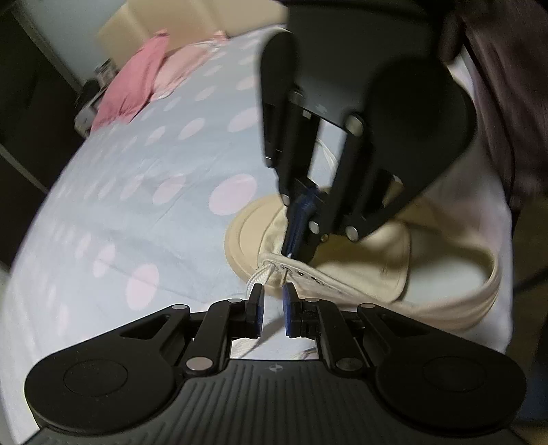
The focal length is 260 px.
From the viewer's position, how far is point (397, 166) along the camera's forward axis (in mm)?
79

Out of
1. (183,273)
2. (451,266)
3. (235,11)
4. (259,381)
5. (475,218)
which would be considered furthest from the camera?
(235,11)

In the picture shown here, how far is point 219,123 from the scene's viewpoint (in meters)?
0.48

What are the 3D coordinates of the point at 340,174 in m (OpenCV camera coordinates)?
(0.027, -0.023, 0.102)

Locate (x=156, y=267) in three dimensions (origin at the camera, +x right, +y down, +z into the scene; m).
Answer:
(-0.164, 0.051, 0.326)

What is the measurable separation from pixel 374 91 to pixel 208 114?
0.53 meters

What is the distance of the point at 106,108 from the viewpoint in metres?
1.01

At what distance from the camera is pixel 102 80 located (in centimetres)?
134.8

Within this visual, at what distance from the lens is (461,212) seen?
21.0 cm

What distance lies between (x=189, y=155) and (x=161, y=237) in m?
0.18

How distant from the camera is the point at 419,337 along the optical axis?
0.219 feet

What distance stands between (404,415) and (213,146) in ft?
1.50

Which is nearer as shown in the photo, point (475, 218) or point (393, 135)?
point (393, 135)

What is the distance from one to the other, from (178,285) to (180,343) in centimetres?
23.6

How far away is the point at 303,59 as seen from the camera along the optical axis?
99 mm

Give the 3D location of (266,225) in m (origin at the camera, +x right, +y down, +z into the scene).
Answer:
(-0.007, -0.004, 0.218)

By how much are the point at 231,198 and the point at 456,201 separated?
276 mm

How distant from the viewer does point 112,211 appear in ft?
1.56

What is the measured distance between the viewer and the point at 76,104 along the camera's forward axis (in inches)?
56.51

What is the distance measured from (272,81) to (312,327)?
0.404 feet

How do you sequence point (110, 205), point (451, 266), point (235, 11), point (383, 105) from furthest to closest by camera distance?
point (235, 11) → point (110, 205) → point (451, 266) → point (383, 105)

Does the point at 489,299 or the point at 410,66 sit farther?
the point at 489,299
